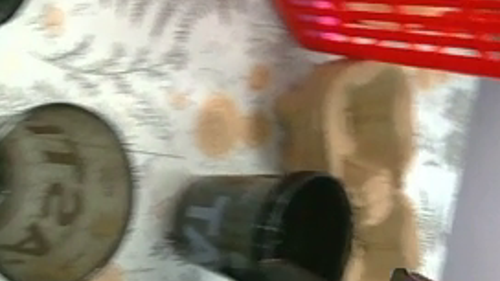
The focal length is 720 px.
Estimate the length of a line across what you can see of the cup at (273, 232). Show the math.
Actual span ~ 12.1 cm
Endpoints: (172, 238), (351, 228)
Apparent span = sqrt((351 - 172)**2 + (238 - 228)**2) = 179 px
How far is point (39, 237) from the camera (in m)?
0.39
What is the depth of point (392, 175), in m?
0.57
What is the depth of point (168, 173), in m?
0.50
